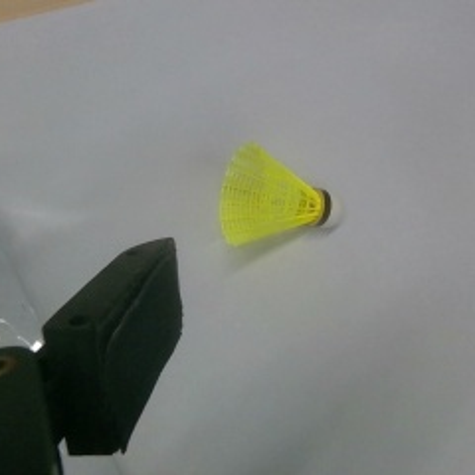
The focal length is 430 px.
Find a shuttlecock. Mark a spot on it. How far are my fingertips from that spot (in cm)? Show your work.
Where the fingertips would meet: at (332, 262), depth ~ 11.2 cm
Shuttlecock: at (270, 196), depth ~ 25.3 cm
Forward = object depth - fingertip depth = 25.3 - 11.2 = 14.1 cm
Right of the fingertips ~ -2.3 cm
Down from the fingertips ~ -3.0 cm
Total distance = sqrt(forward**2 + right**2 + down**2) = sqrt(14.1**2 + (-2.3)**2 + (-3.0)**2) = 14.6 cm
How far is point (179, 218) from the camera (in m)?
0.281
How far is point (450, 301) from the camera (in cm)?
32.1
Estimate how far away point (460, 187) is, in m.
0.361
